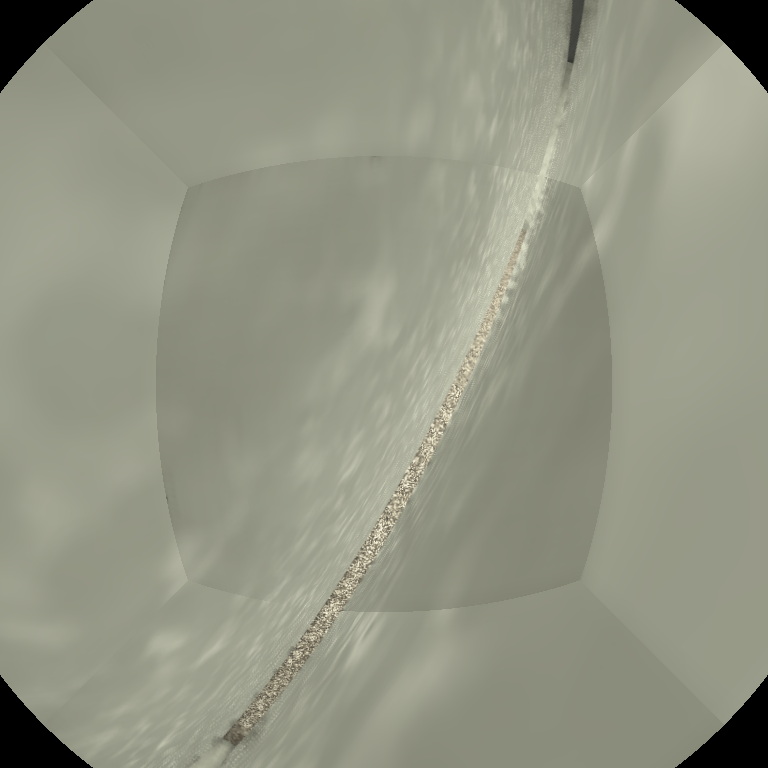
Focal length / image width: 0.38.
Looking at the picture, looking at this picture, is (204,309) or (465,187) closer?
(204,309)

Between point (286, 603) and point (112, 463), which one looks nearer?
point (112, 463)

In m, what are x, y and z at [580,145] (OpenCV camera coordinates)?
(0.199, -0.242, 0.174)

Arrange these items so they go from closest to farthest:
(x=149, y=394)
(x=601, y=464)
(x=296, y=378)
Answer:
(x=601, y=464) → (x=149, y=394) → (x=296, y=378)

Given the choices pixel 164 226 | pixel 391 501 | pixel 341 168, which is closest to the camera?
pixel 164 226

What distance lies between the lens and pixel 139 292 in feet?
0.21

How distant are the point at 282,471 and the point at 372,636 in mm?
139

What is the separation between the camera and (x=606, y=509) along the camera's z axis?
3.1 cm

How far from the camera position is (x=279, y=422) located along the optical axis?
0.18 m

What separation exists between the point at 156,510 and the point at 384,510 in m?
2.03

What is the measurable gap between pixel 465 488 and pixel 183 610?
228 mm

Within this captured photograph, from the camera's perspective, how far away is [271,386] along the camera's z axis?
0.15 m

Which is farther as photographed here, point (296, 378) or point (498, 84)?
point (498, 84)

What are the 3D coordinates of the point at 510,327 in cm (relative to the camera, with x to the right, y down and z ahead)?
(17.2, -7.7, 36.4)

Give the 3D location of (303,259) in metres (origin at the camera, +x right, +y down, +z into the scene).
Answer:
(-0.039, -0.061, 0.129)

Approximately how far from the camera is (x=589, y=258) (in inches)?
3.42

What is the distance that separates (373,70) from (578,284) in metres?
0.14

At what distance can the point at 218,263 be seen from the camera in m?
0.09

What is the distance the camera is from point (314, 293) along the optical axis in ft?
0.50

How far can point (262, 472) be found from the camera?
18.3cm

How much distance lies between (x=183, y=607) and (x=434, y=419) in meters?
2.35

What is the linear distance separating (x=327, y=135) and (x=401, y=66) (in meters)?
0.08

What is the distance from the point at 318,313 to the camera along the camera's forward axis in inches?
6.51
